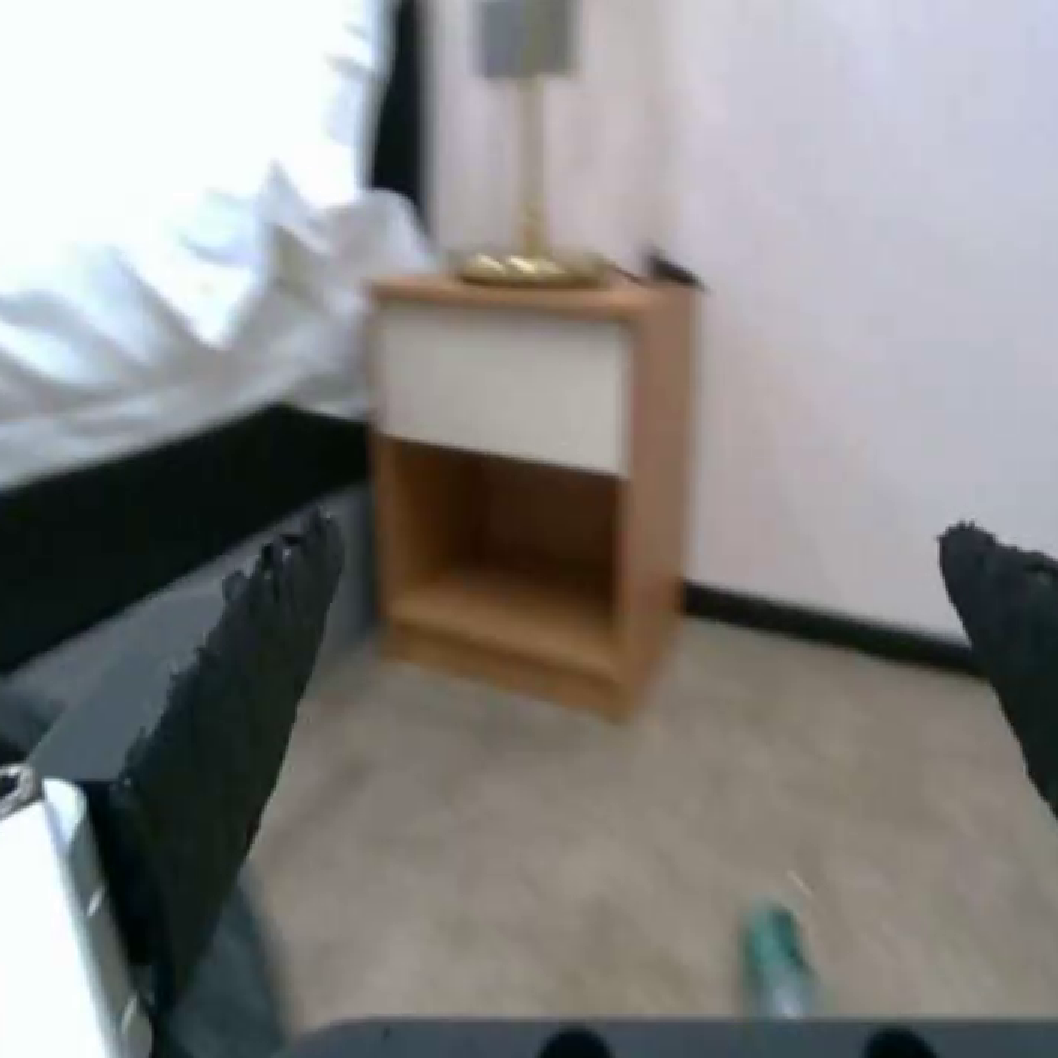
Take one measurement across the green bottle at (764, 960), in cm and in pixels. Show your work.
Physical span ~ 6.0 cm
Opposite edges: (740, 962), (808, 958)
Span in the image = sqrt((808 - 740)**2 + (962 - 958)**2) = 68 px
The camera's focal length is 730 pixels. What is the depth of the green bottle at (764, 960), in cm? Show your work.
Depth = focal length * physical span / span in the image = 730 * 6.0 / 68 = 64.4 cm
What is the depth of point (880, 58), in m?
1.030
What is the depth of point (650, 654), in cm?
112.2
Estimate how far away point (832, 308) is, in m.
1.121
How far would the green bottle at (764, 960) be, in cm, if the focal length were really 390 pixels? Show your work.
Depth = focal length * physical span / span in the image = 390 * 6.0 / 68 = 34.4 cm
